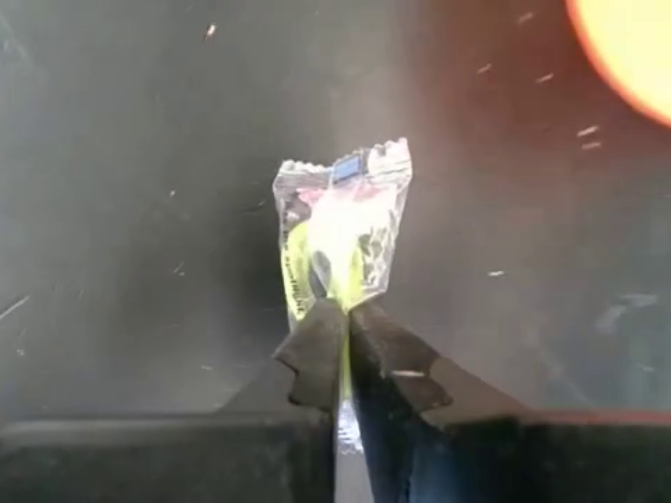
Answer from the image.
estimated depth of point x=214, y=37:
0.126m
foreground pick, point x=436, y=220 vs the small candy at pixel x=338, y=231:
The small candy at pixel x=338, y=231
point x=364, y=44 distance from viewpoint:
0.132m
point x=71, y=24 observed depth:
0.120m
